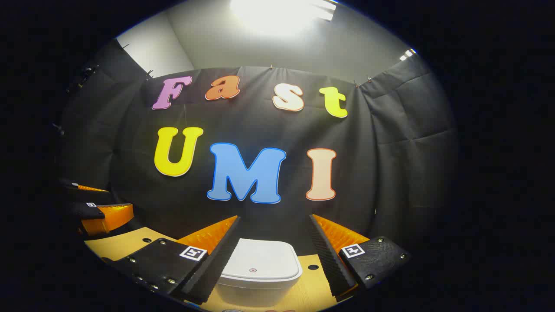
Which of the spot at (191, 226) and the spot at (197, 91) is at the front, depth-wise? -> the spot at (191, 226)
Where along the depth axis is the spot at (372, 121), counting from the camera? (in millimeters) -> 752 mm
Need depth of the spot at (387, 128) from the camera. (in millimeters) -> 641 mm
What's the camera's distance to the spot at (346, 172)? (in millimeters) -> 677 mm
